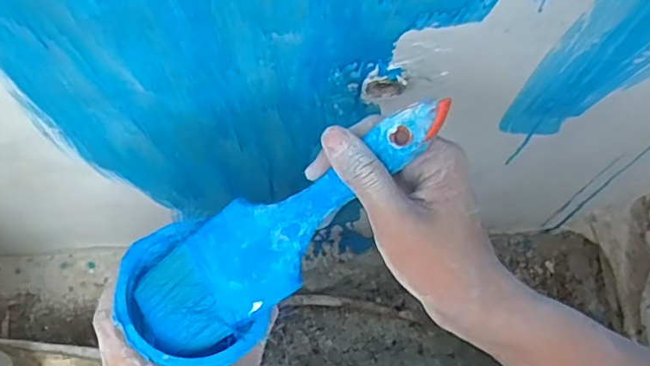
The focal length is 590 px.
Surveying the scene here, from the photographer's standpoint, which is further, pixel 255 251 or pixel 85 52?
pixel 85 52

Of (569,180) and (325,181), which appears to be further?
(569,180)

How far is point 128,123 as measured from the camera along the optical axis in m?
0.535

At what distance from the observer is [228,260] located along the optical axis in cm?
33.3

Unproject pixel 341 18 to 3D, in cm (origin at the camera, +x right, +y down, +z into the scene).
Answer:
(1.1, -11.4, 41.5)

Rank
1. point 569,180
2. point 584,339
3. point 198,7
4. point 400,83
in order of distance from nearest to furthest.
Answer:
point 584,339, point 198,7, point 400,83, point 569,180

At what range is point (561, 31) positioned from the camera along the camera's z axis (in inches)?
17.60

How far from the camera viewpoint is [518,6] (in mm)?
413

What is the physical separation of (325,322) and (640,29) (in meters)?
0.624

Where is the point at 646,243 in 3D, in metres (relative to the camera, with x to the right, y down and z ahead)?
(0.432, 0.083, 0.802)

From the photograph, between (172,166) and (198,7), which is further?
(172,166)

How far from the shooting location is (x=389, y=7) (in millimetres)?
406

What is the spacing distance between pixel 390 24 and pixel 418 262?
0.199m

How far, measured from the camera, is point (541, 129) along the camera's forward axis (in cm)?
59.5

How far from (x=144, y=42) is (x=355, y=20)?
15.2 cm

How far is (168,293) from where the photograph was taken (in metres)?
0.338

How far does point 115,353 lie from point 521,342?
219 millimetres

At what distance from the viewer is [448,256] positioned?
0.965 ft

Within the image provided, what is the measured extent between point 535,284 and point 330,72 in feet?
2.046

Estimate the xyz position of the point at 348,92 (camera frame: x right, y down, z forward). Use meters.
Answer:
(0.019, -0.076, 0.503)

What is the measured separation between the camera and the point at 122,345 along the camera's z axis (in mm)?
319

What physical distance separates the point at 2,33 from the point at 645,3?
0.445 m

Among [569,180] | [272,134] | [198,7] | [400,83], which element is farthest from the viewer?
[569,180]
